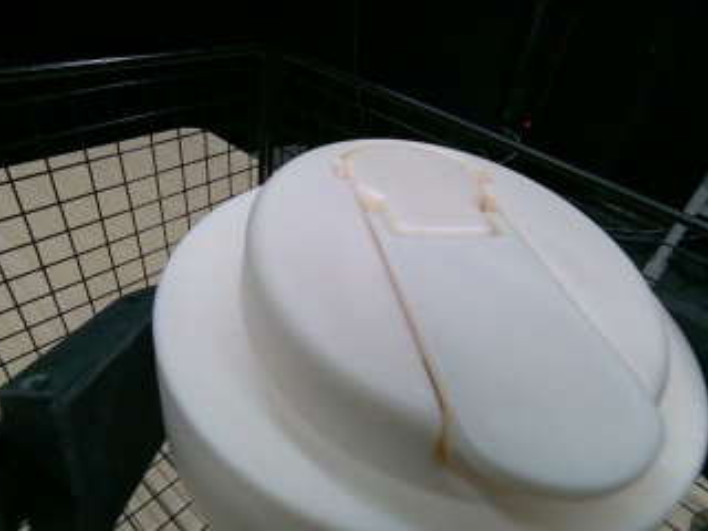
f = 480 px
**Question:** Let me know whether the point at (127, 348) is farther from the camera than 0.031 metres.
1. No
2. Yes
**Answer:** 2. Yes

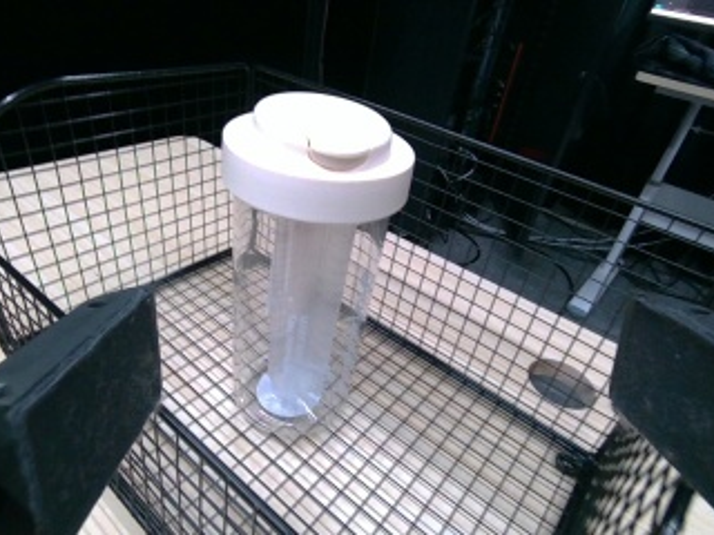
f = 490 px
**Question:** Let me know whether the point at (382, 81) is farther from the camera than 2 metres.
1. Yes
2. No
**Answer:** 2. No

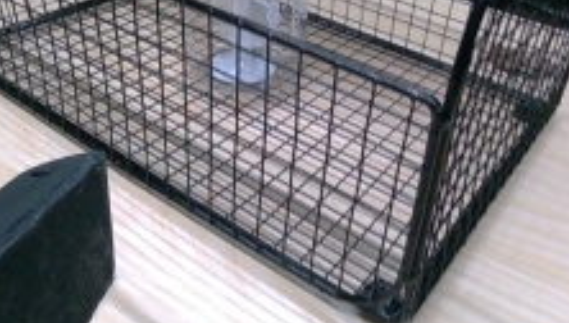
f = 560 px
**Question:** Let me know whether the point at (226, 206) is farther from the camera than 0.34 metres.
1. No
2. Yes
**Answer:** 1. No

